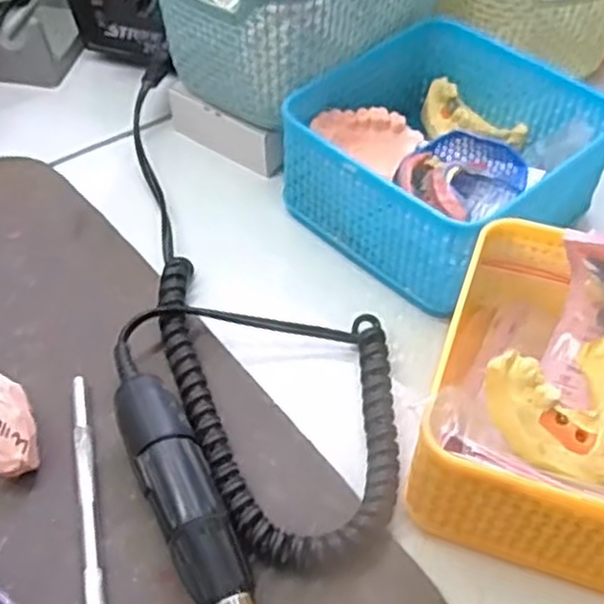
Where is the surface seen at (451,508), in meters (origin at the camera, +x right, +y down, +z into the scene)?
(0.057, 0.079, 0.294)

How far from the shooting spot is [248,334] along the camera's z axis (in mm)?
385

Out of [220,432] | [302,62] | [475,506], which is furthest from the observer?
[302,62]

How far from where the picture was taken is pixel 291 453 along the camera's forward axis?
0.337 m

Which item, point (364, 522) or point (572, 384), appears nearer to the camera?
point (364, 522)

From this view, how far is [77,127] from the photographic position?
0.561 metres

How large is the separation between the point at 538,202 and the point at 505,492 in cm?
16.1

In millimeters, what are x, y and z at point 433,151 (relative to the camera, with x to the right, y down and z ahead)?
(71, -81, 438)

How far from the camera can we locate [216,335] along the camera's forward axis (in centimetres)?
37.9

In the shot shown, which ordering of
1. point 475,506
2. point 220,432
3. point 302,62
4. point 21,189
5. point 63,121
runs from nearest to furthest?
1. point 475,506
2. point 220,432
3. point 302,62
4. point 21,189
5. point 63,121

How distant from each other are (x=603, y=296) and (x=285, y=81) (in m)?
0.192

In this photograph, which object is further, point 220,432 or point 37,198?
point 37,198

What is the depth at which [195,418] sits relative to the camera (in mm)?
338

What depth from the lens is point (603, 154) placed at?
40.1 centimetres

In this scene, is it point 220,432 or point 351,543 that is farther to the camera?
point 220,432

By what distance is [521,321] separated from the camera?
37.1 cm

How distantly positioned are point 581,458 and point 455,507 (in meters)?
0.050

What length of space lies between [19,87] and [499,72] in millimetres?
319

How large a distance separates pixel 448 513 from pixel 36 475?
17.6 cm

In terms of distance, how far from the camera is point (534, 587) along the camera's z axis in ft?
1.003

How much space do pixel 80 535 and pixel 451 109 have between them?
1.038 feet

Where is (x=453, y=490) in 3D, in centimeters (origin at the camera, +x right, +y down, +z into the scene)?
(5.6, 7.0, 28.3)

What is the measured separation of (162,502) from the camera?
29.8cm
